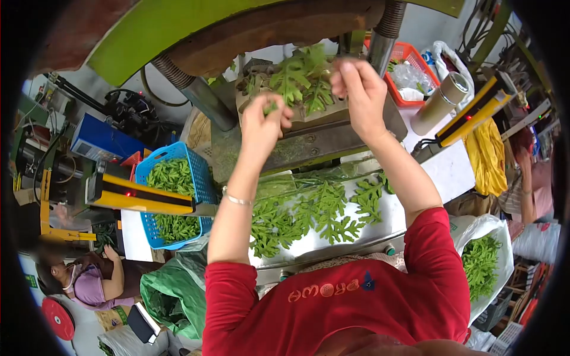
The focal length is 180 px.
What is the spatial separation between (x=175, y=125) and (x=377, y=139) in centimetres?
146.0

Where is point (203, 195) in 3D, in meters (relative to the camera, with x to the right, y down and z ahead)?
(-0.290, 0.059, 0.574)

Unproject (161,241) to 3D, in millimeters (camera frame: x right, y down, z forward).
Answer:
(-506, 252, 566)

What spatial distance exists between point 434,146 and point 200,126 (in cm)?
94.1

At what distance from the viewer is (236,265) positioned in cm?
27.2

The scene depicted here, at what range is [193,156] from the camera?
596 millimetres

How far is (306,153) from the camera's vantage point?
385 mm

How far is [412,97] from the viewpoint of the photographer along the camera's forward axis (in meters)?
0.397

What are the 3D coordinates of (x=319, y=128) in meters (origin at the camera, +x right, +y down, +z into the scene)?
(0.065, -0.104, 0.369)

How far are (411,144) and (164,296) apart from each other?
1.153 metres

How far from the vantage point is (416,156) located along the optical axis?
35.7cm

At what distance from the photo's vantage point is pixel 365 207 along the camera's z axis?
0.428m

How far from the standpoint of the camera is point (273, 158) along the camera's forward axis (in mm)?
389

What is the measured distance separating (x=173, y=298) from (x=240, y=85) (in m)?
0.938

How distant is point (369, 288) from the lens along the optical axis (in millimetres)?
219

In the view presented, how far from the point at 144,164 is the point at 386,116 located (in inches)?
32.48

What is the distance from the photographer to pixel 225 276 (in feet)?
0.842
